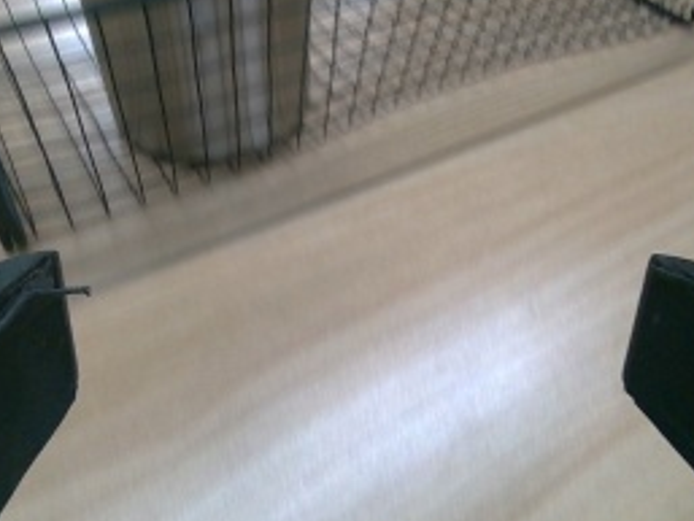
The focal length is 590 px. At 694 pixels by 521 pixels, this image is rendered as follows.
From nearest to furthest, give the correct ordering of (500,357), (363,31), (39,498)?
(39,498)
(500,357)
(363,31)

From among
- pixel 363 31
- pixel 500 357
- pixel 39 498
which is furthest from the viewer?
pixel 363 31

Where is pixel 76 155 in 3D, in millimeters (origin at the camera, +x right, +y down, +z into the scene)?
(-113, -44, 239)

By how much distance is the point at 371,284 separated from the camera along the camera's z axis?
0.20 metres

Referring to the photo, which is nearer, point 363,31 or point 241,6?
point 241,6

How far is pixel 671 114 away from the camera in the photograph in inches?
11.18

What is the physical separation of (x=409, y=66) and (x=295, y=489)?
0.716 ft

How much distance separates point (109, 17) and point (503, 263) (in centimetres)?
16.1

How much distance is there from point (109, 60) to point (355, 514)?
0.572ft

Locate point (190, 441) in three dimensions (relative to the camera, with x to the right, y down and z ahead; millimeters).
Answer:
(-45, 52, 163)

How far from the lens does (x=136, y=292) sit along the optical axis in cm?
19.6

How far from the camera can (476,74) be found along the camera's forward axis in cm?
29.7

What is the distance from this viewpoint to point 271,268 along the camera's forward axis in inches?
8.14

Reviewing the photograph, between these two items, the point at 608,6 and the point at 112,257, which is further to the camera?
the point at 608,6

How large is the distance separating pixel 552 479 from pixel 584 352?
0.05 meters

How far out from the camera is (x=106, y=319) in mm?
188

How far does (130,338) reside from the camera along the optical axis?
0.603ft

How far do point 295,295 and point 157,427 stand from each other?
63mm

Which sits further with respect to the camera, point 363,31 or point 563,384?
point 363,31

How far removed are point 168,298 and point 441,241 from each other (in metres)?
0.10

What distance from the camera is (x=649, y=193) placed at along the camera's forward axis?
9.71 inches

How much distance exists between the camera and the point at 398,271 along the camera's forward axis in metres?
0.21

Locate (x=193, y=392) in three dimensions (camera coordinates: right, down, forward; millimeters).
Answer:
(-47, 40, 173)
